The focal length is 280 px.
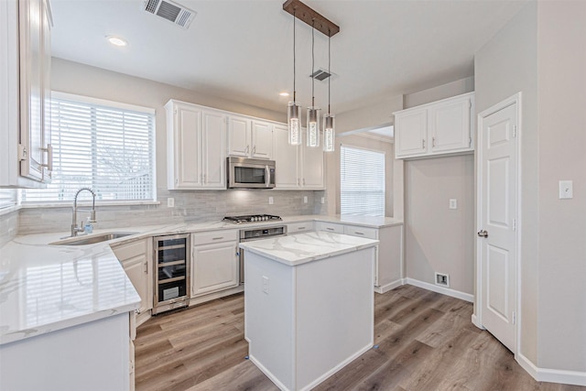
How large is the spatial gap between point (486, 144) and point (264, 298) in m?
2.38

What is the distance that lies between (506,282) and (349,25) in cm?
248

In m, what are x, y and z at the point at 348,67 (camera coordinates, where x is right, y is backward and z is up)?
(0.60, -3.07, 1.40)

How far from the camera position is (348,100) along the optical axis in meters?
4.09

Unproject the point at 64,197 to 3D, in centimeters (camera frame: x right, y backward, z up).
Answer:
(-233, -287, -2)

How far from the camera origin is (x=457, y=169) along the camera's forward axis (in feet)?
11.3

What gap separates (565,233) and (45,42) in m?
3.34

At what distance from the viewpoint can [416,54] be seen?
2.80 meters

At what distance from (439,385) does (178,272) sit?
2584mm

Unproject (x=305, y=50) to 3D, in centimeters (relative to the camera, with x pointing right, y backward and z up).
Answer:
(12, -273, 140)

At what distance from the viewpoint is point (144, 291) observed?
2824mm

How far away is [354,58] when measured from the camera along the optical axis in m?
2.87

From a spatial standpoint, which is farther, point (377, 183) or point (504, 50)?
point (377, 183)

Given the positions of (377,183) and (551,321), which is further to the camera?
(377,183)

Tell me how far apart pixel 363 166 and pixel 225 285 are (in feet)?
14.1

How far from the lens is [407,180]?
394 centimetres

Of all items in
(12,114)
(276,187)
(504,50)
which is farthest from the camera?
(276,187)

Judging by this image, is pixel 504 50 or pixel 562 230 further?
pixel 504 50

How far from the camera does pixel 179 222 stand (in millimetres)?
3611

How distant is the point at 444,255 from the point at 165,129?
3844 millimetres

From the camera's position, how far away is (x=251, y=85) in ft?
11.7

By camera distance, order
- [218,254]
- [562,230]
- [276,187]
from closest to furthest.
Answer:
[562,230]
[218,254]
[276,187]

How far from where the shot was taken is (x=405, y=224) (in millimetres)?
3965
